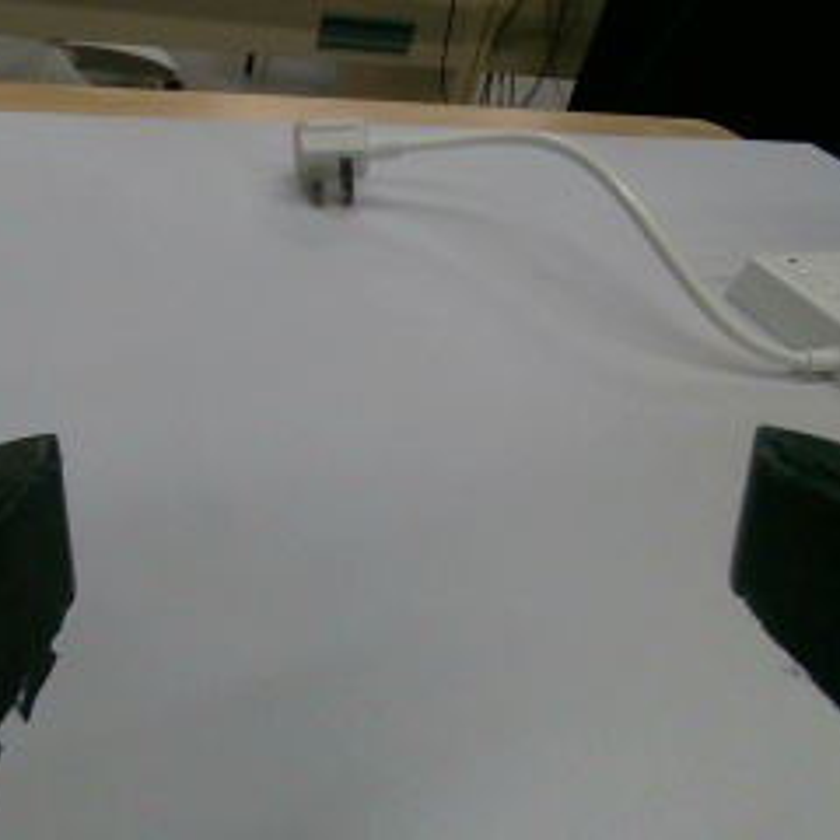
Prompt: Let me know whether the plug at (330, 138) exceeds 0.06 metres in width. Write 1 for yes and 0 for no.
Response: 0

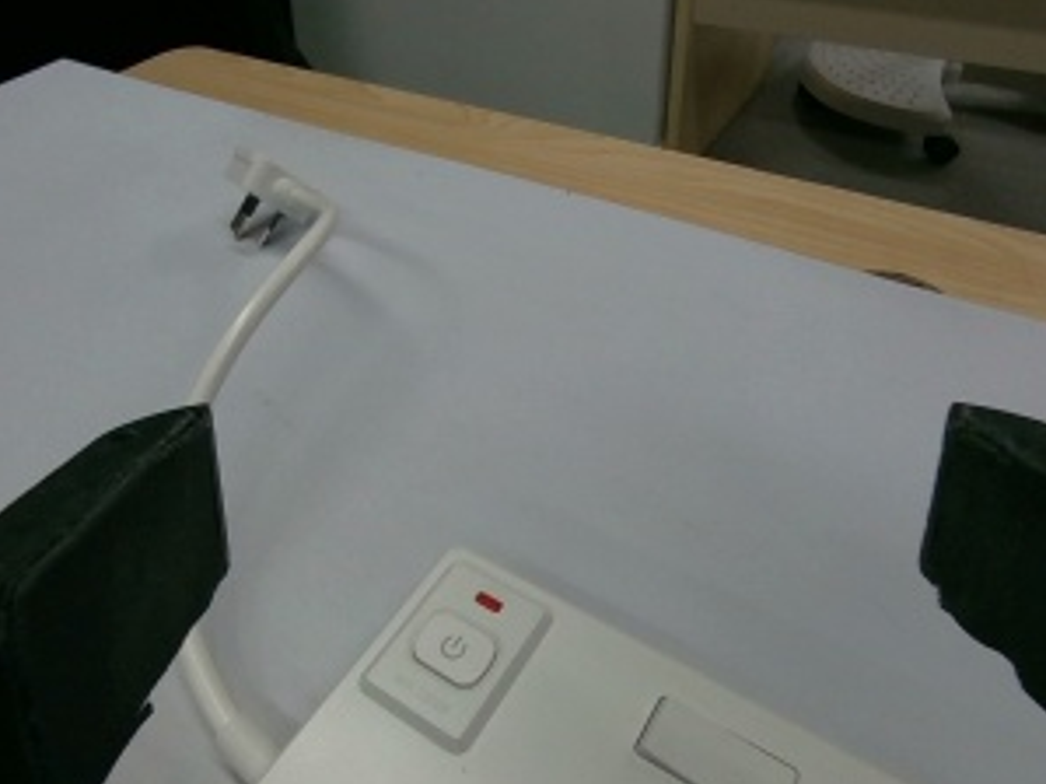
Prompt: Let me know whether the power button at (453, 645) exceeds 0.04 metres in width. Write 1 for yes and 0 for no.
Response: 0

